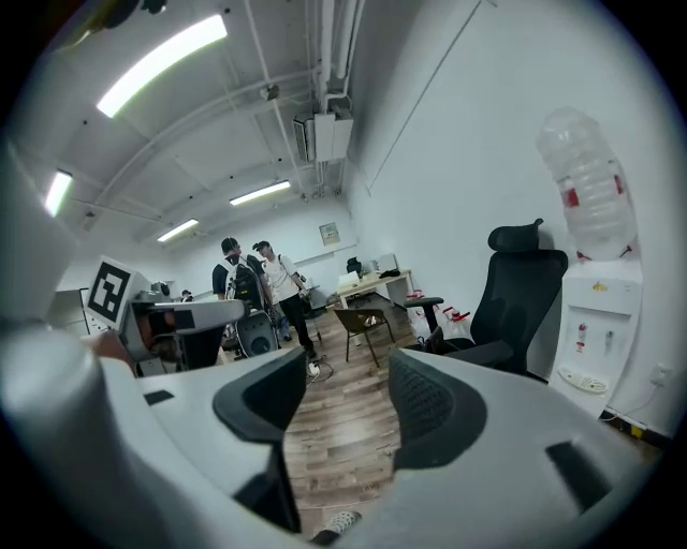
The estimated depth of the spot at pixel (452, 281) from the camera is 128 centimetres.
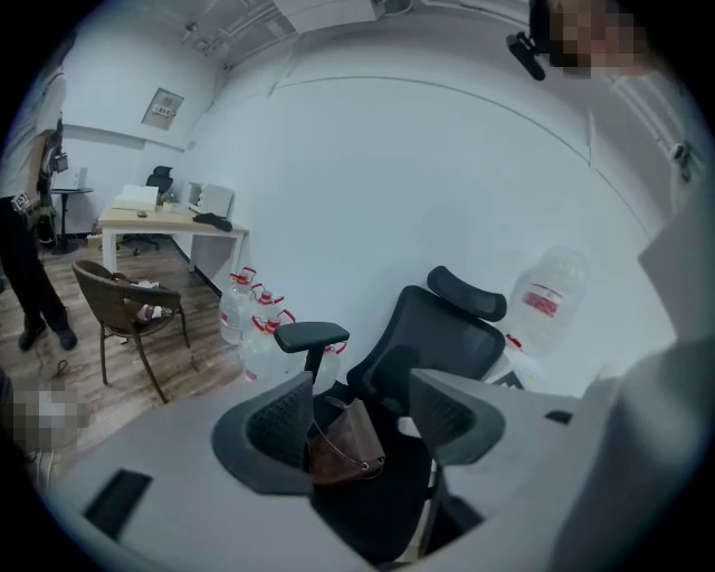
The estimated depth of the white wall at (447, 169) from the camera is 70 centimetres.
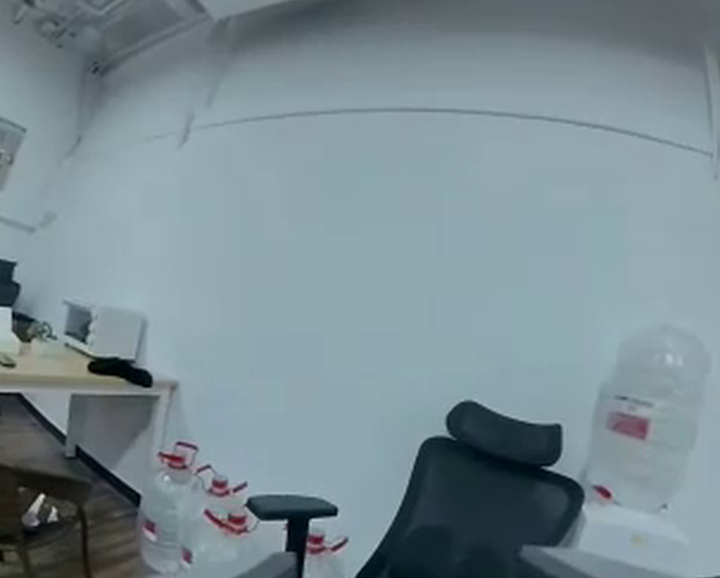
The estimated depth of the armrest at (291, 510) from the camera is 66 centimetres.
